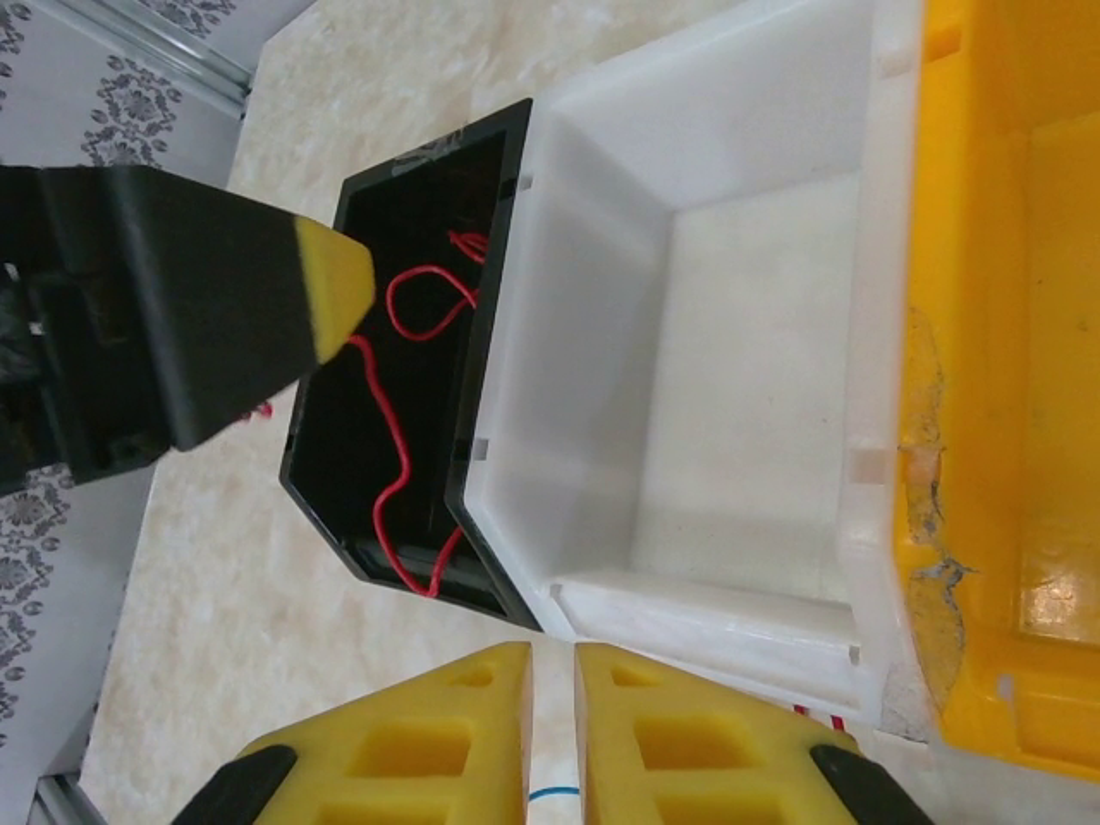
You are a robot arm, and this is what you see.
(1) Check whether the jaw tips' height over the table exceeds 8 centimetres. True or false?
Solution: True.
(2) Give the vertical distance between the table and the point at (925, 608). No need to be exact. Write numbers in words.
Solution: Seven centimetres.
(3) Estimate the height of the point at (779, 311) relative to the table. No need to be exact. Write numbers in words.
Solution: Zero centimetres.
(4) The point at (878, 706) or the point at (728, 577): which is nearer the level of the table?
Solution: The point at (728, 577).
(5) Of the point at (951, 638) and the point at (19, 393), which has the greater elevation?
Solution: The point at (19, 393).
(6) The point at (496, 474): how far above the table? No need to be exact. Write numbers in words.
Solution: Seven centimetres.
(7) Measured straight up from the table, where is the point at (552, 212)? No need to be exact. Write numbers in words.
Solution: Seven centimetres.
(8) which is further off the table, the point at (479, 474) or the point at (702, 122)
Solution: The point at (479, 474).
